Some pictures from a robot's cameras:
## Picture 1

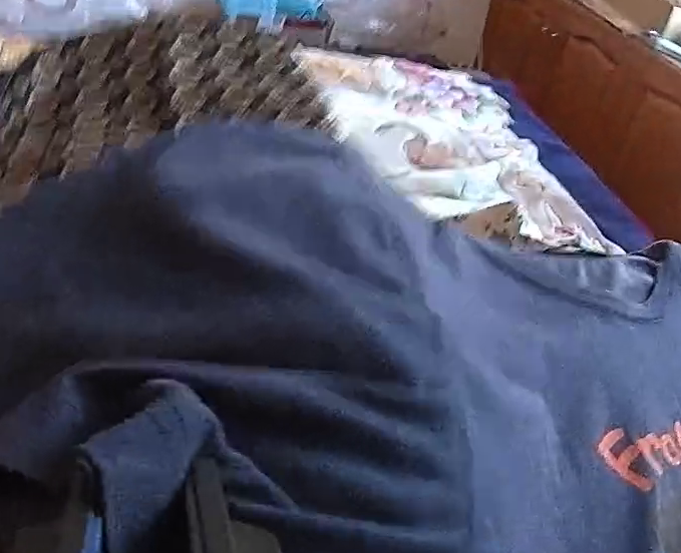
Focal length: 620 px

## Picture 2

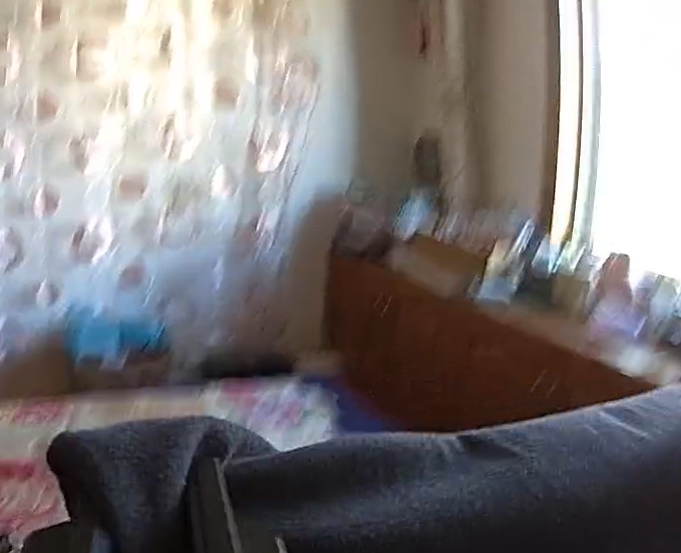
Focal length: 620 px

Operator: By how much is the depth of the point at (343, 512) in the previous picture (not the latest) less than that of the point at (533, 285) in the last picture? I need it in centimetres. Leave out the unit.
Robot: 187.4
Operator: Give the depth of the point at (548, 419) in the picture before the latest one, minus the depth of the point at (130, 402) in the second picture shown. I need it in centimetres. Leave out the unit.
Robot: -111.9
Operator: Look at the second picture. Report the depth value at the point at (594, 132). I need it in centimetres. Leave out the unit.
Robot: 201.7
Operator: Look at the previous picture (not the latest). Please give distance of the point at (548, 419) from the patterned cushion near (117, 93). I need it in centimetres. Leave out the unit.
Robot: 24.2
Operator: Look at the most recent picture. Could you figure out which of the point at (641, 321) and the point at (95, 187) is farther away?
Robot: point at (95, 187)
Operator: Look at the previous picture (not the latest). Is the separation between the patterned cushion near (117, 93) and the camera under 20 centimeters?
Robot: no
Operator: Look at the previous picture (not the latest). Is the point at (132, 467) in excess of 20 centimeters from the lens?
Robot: no
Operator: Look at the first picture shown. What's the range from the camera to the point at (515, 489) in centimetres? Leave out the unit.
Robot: 22.3
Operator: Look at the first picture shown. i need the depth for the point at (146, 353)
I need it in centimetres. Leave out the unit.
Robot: 14.4
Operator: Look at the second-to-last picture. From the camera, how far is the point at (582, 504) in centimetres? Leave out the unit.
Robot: 24.1
